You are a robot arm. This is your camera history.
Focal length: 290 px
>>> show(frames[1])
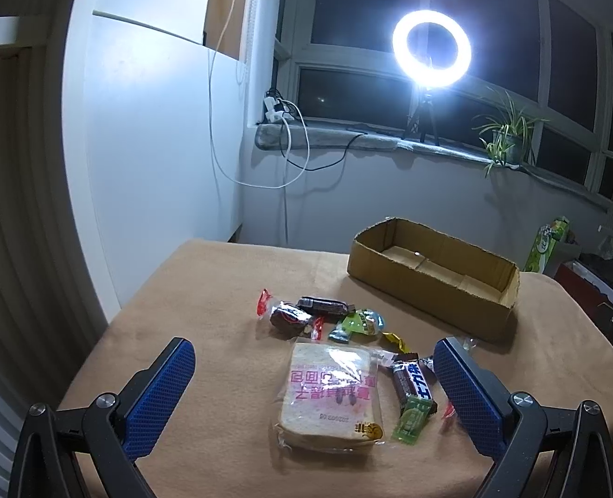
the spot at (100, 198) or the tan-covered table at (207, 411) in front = The tan-covered table at (207, 411)
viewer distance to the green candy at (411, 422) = 21 cm
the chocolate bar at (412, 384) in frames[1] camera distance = 24 cm
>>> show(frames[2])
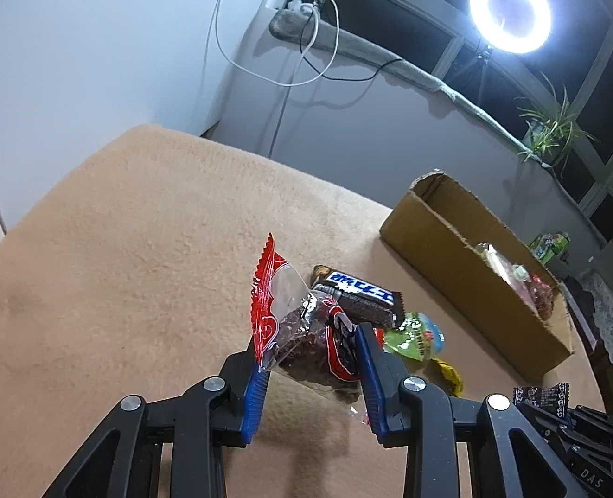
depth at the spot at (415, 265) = 27 cm
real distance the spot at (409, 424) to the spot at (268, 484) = 9 cm
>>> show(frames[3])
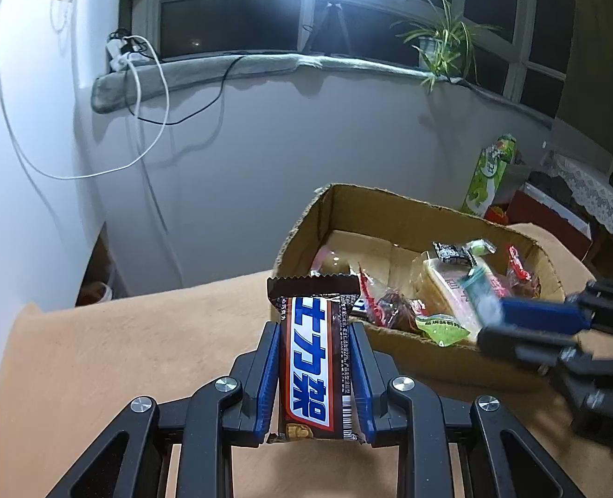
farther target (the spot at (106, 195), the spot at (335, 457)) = The spot at (106, 195)
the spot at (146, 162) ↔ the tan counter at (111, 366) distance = 48 cm
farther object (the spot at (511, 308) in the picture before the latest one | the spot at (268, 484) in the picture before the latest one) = The spot at (511, 308) in the picture before the latest one
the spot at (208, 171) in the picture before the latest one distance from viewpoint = 26 cm
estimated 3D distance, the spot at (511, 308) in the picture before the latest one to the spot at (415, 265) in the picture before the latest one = 11 cm
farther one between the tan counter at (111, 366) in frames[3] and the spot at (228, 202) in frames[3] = The spot at (228, 202) in frames[3]
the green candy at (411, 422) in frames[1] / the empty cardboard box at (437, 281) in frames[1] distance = 19 cm
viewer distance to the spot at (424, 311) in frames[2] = 24 cm
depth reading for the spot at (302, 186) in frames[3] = 68 cm
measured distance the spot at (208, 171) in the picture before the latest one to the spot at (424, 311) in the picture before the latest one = 24 cm
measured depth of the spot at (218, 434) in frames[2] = 6 cm
